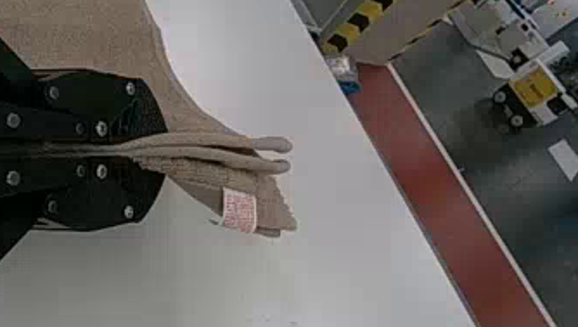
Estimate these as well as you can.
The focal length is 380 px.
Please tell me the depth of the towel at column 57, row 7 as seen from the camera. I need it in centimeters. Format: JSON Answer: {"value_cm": 29.8}
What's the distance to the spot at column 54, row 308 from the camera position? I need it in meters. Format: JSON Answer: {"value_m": 0.215}
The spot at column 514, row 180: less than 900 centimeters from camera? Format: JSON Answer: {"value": true}
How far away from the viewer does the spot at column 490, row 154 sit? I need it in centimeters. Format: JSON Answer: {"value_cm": 374.4}
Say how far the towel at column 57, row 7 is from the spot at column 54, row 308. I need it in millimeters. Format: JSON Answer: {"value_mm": 231}
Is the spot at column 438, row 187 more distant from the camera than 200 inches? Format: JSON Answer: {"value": false}
